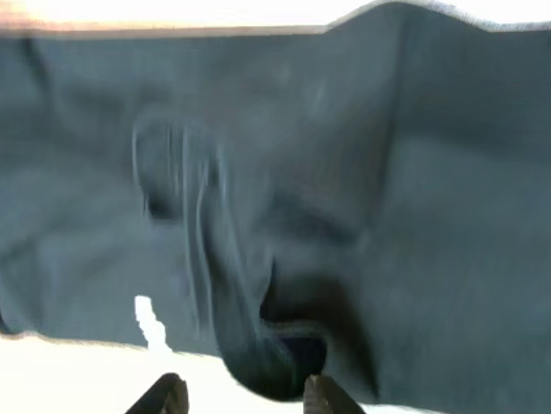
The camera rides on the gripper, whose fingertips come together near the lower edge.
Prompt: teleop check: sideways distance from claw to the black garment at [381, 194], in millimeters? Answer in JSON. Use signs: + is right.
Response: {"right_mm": 60}

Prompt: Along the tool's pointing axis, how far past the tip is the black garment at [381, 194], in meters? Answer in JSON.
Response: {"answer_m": 0.117}

